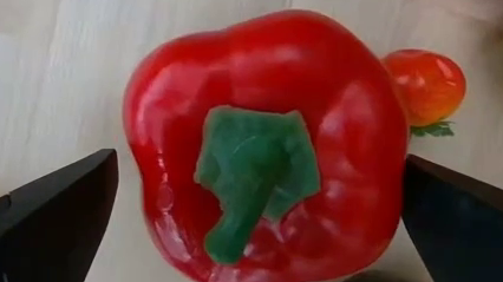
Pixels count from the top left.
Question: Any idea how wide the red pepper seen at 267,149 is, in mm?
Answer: 67 millimetres

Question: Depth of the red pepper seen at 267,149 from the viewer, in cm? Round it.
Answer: 8 centimetres

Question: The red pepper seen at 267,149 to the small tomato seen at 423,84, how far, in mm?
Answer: 87 millimetres

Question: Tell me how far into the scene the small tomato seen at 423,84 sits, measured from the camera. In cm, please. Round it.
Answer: 14 centimetres

